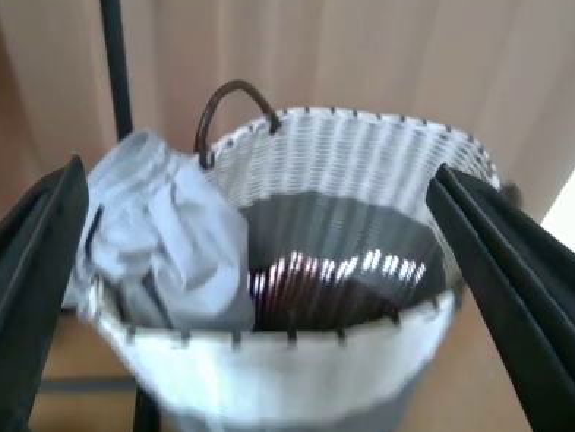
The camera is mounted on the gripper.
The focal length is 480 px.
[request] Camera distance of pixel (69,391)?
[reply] Roughly 74.0 cm.
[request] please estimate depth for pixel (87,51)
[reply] Roughly 69.1 cm from the viewpoint.
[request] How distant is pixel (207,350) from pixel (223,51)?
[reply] 53.6 cm or so.
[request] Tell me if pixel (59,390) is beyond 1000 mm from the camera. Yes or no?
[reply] no
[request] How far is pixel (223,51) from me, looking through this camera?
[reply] Around 74.6 cm.
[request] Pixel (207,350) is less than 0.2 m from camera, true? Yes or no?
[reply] no
